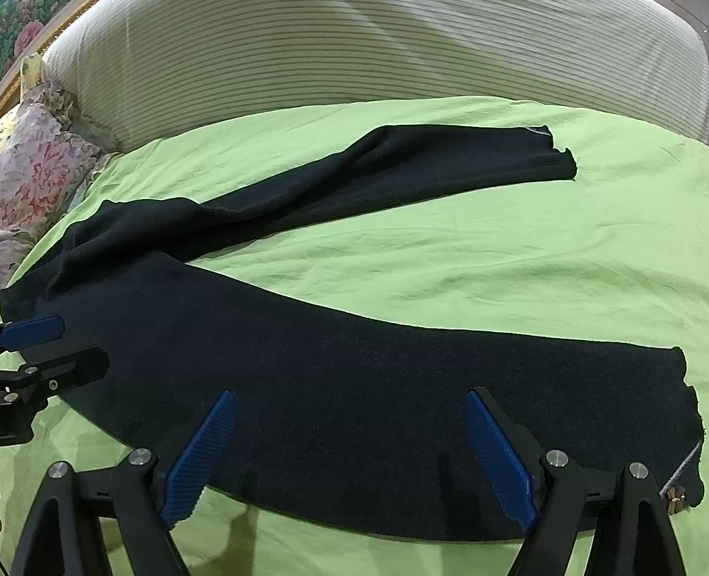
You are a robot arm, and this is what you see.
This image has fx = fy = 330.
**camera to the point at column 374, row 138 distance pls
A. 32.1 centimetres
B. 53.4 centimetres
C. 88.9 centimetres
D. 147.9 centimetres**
A

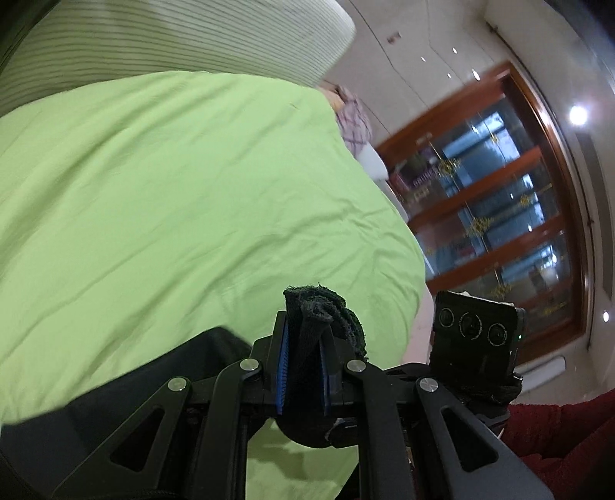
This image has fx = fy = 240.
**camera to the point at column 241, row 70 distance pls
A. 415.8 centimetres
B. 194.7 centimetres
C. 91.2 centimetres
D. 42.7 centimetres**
D

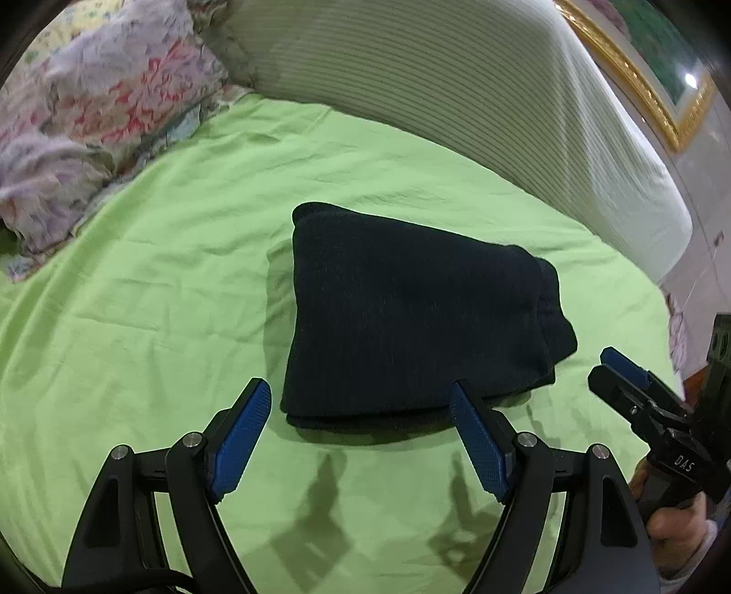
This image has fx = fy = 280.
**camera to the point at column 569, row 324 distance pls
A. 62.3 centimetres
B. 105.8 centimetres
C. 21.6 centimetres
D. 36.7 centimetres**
C

